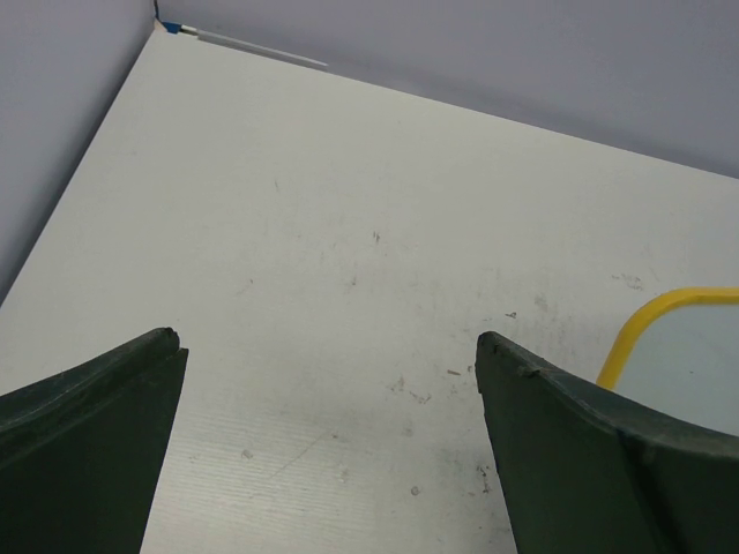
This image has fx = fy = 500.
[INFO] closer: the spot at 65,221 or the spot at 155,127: spot at 65,221
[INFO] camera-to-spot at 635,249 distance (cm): 58
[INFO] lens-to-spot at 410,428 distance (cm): 42
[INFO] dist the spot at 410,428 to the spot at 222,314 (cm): 19
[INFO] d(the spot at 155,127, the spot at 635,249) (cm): 55
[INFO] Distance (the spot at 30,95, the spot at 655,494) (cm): 51
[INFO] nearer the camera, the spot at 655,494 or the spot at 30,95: spot at 655,494
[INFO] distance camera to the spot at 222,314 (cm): 44
